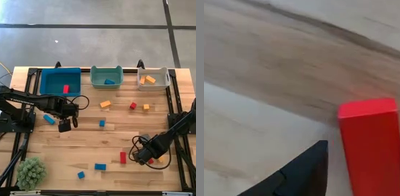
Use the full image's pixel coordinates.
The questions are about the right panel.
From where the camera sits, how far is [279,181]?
69mm

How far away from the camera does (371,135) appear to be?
0.306ft

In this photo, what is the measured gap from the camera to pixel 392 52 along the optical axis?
9.6cm

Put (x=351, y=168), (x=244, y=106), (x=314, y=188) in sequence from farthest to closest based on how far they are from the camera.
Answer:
(x=244, y=106) → (x=351, y=168) → (x=314, y=188)

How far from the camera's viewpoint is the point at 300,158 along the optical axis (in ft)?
0.281

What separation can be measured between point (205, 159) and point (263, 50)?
7.1cm

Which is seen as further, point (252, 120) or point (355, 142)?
point (252, 120)

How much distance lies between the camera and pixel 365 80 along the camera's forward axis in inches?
4.04

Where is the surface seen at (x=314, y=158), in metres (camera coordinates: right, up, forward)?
(0.005, -0.022, 0.085)

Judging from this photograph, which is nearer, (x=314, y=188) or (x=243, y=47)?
(x=314, y=188)

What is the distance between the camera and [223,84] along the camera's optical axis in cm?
11.9

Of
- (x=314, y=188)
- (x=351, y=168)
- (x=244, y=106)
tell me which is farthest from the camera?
(x=244, y=106)

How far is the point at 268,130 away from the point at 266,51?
0.129 ft

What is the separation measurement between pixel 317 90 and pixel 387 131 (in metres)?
0.037

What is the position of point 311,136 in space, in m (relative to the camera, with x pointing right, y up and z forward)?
(0.005, -0.020, 0.120)

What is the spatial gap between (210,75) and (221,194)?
0.071m

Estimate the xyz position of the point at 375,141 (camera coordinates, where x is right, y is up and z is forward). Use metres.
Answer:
(0.031, -0.018, 0.094)

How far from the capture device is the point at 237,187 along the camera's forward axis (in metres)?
0.140

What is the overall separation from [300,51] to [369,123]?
0.141ft

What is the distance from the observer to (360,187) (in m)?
0.102

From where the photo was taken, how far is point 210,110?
12.5 cm

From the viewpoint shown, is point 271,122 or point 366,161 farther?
point 271,122

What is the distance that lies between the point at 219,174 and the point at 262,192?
8.5cm
